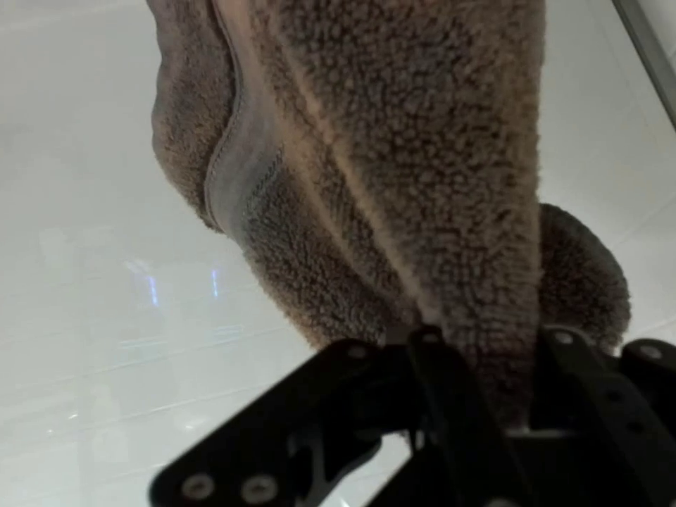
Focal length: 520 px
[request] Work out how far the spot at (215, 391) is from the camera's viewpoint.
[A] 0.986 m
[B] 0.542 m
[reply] B
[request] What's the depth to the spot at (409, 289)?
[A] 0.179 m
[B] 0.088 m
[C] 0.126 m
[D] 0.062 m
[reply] C
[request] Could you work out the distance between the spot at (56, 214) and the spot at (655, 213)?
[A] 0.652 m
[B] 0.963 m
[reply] A
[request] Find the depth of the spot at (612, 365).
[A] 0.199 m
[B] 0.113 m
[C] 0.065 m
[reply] B
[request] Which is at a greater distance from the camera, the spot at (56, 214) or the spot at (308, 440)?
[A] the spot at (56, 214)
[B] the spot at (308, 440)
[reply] A
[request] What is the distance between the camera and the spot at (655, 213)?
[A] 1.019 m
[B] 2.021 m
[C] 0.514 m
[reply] C
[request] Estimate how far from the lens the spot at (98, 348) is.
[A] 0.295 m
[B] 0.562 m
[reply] B
